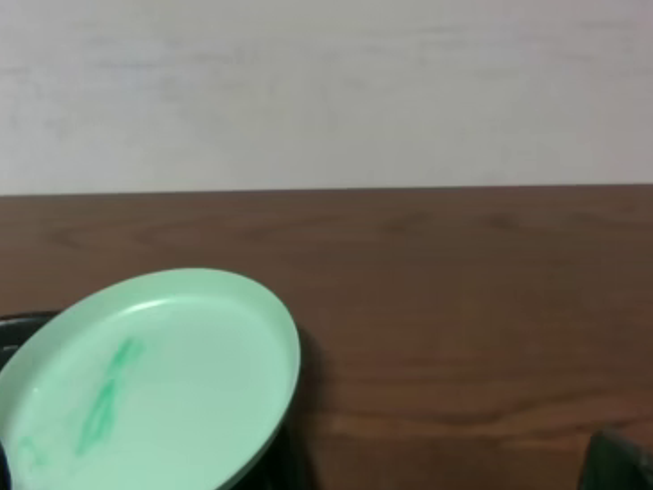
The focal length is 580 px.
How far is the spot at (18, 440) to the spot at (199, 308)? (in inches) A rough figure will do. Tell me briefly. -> The distance of the spot at (18, 440) from the spot at (199, 308) is about 5in.
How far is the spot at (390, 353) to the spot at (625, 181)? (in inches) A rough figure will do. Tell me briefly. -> The distance of the spot at (390, 353) from the spot at (625, 181) is about 14in.
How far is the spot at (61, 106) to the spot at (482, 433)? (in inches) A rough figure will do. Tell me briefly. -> The distance of the spot at (61, 106) from the spot at (482, 433) is about 20in.
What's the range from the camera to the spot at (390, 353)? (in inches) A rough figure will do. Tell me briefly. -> From the lens, the spot at (390, 353) is about 15in away.
